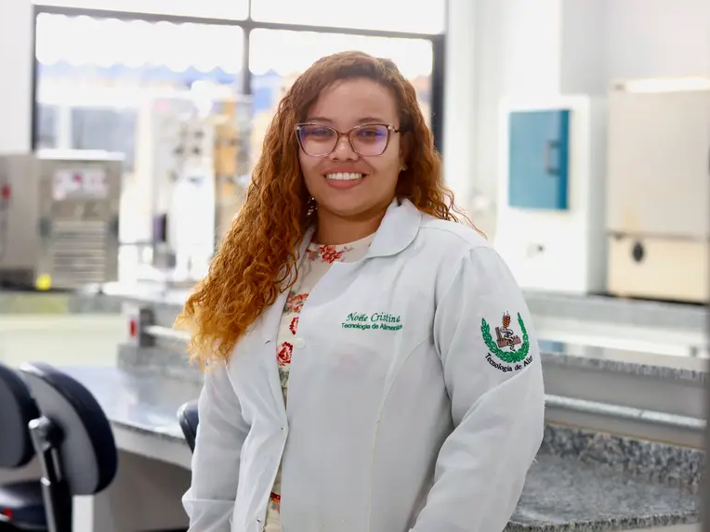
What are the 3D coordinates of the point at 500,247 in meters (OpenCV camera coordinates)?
(0.83, -0.11, 6.80)

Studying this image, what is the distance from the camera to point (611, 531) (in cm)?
190

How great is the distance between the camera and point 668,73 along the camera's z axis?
6348mm

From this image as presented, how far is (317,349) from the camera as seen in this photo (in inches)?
59.2

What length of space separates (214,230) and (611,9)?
2694mm

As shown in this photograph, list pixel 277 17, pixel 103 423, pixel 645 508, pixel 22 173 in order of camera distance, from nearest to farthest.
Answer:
pixel 645 508, pixel 103 423, pixel 22 173, pixel 277 17

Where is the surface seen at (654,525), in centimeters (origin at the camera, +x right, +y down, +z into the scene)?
(49, 42, 195)

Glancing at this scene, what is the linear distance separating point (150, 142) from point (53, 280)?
0.98 m

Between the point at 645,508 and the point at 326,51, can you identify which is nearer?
the point at 645,508

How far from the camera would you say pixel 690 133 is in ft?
18.5

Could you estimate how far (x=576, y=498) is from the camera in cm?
206

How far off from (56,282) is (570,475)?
352 centimetres

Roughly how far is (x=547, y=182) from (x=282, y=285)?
16.2 ft

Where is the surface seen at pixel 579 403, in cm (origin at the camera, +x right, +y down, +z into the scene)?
(44, 27, 234)

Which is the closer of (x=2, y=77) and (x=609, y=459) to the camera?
(x=609, y=459)

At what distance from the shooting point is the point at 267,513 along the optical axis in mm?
1550

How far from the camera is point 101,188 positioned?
17.6ft

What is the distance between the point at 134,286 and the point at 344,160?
441cm

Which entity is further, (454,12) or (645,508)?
(454,12)

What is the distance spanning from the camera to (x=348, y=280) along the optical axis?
1547 millimetres

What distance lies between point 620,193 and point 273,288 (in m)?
4.68

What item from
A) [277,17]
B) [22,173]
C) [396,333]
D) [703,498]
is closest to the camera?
[703,498]

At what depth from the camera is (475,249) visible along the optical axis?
1.49 metres
